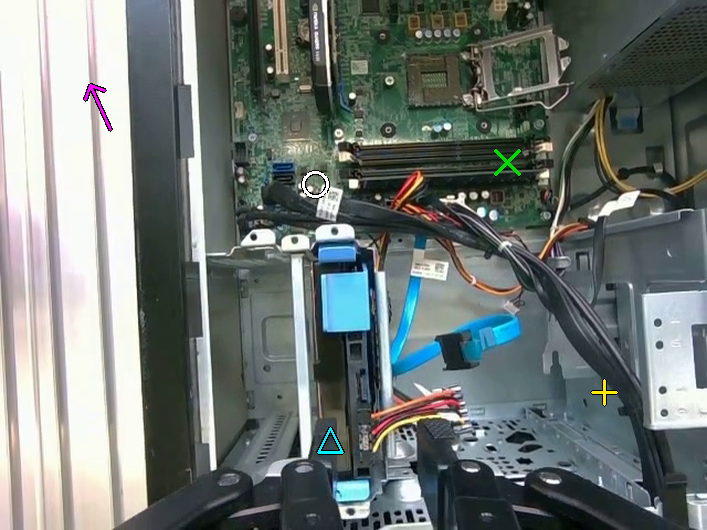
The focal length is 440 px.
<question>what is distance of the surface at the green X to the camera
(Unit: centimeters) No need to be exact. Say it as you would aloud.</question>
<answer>Thirty-four centimetres</answer>
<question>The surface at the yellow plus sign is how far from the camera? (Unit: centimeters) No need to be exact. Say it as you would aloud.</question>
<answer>Twenty-nine centimetres</answer>
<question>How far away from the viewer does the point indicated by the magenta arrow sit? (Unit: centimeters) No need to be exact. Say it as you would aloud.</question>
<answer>Thirty-six centimetres</answer>
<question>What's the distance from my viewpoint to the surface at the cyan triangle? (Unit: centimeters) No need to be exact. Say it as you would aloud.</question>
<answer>Fourteen centimetres</answer>
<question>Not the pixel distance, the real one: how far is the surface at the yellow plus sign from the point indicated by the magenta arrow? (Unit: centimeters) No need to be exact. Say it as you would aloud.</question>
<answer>Forty-five centimetres</answer>
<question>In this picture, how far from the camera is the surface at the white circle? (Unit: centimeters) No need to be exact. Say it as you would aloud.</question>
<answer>Thirty-four centimetres</answer>
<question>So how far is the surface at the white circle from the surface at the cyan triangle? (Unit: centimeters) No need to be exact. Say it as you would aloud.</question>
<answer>Twenty-three centimetres</answer>
